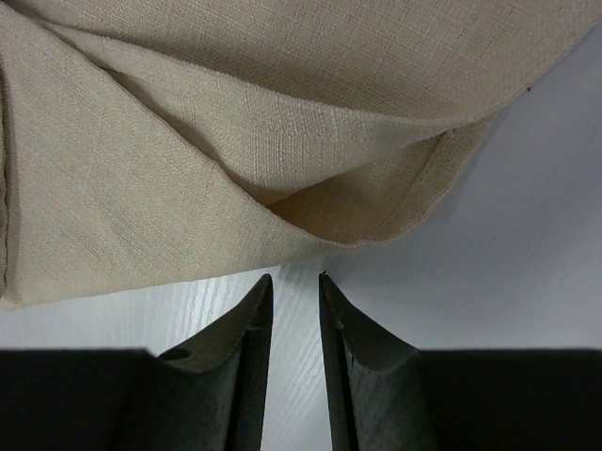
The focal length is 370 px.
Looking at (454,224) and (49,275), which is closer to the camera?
(454,224)

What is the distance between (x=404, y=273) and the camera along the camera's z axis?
14.0 centimetres

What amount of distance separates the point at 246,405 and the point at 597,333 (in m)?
0.13

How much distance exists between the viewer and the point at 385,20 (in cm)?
10.0

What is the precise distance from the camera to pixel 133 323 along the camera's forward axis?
0.677ft

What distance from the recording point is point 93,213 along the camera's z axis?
0.16 meters

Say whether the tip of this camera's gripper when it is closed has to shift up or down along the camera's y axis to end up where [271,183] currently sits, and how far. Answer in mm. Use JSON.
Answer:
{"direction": "up", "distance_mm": 34}

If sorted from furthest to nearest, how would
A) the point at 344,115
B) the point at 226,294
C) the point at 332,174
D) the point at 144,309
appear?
the point at 144,309 > the point at 226,294 > the point at 332,174 > the point at 344,115

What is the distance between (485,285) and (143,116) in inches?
5.28

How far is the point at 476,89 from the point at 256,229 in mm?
76

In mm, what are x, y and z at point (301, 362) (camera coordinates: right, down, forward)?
(1, 67, 182)

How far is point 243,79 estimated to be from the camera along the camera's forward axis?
0.12 m

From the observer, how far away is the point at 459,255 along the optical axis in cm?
13.0

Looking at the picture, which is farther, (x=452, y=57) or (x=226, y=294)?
(x=226, y=294)

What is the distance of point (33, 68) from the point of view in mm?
136

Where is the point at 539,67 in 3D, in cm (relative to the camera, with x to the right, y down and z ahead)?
(6.0, -4.0, 9.0)

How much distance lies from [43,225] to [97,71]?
0.287ft

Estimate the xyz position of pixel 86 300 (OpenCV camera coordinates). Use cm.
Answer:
(-12.2, 4.2, 20.8)

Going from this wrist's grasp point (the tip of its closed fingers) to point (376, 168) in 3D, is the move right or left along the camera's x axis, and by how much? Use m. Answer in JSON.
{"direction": "right", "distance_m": 0.027}

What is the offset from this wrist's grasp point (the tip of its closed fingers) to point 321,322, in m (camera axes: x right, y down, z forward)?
(0.011, 0.019, 0.004)

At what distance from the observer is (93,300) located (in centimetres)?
20.6

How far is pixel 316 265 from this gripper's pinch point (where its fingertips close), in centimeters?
1.0

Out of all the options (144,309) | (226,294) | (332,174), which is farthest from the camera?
(144,309)

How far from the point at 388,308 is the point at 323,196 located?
0.06 m

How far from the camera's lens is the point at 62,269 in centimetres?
17.7

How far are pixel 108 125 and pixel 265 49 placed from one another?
6.7 cm
